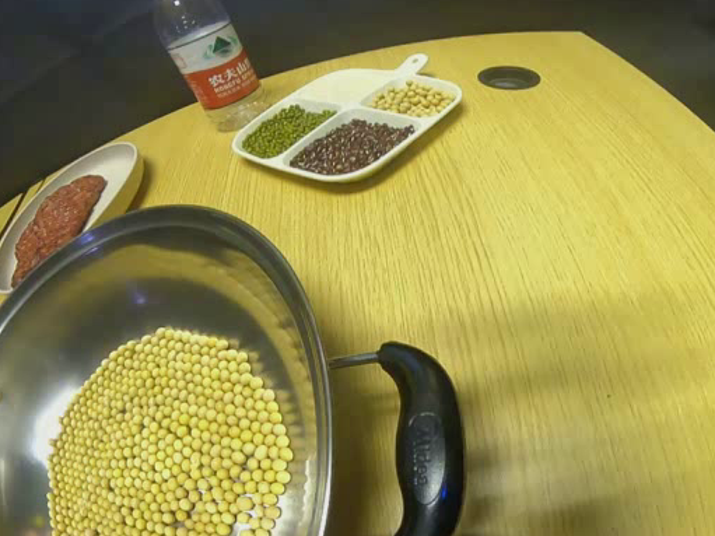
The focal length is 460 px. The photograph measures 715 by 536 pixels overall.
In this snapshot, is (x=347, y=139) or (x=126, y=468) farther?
(x=347, y=139)

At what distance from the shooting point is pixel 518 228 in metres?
0.24

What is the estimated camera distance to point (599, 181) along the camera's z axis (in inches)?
10.01

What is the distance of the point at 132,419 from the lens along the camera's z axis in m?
0.22

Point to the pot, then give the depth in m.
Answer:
(20, 405), 0.230 m

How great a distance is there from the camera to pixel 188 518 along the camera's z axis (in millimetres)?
176

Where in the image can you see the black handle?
(424, 468)

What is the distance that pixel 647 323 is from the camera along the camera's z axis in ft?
0.60

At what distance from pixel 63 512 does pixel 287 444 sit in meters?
0.17

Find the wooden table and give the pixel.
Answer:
(661,346)

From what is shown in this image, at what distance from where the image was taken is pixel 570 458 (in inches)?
6.06

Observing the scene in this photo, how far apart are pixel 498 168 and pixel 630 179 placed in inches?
3.44

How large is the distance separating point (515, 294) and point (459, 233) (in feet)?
0.19

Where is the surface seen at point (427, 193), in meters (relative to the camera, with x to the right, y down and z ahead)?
(0.043, -0.055, 0.283)

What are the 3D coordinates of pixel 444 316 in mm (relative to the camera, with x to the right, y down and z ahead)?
(43, 27, 218)

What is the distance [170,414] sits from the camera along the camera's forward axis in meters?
0.22

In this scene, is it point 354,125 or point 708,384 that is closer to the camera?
point 708,384

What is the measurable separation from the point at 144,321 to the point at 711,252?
33.9cm

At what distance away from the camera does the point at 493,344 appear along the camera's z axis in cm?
20.0

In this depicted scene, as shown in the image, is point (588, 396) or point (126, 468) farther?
point (126, 468)
